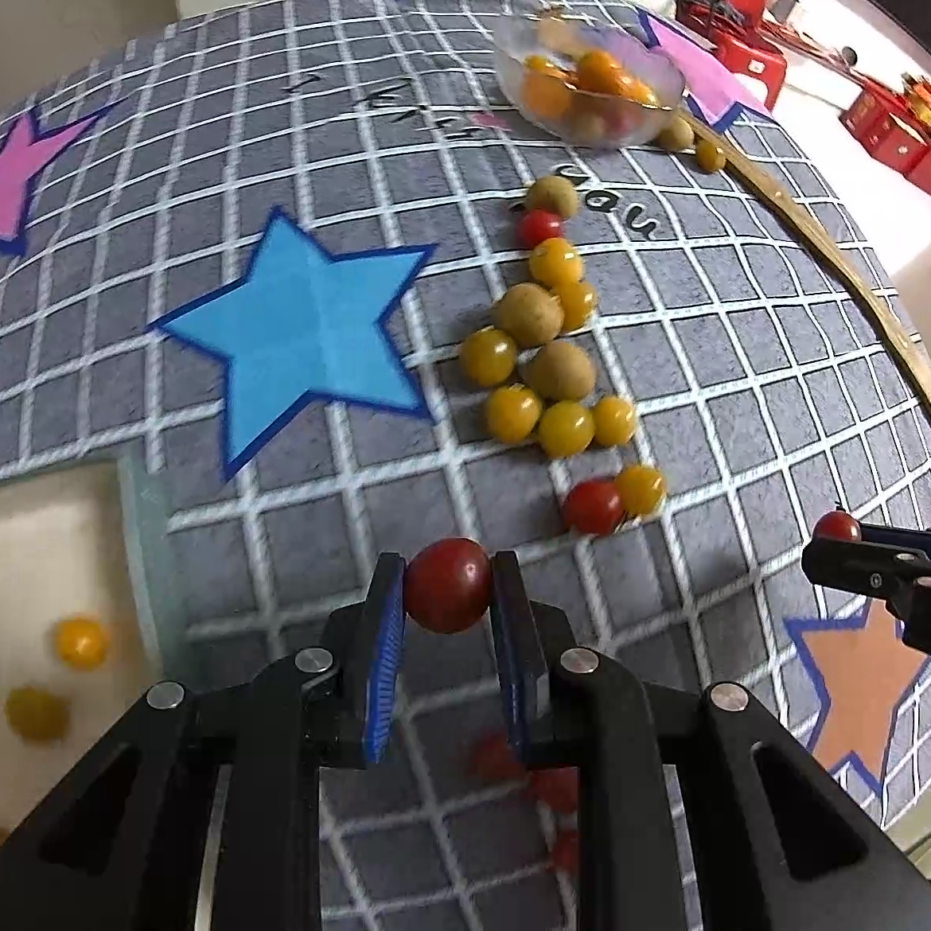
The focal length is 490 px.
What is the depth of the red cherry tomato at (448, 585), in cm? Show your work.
Physical size ≈ 2.3 cm
Endpoints: (448, 538), (448, 634)
Size in pixels = 634 - 538 = 96 px
Depth = focal length * physical size / size in pixels = 490 * 2.3 / 96 = 11.7 cm
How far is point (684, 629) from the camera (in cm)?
17.2
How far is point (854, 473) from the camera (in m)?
0.202
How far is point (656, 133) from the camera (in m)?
0.236
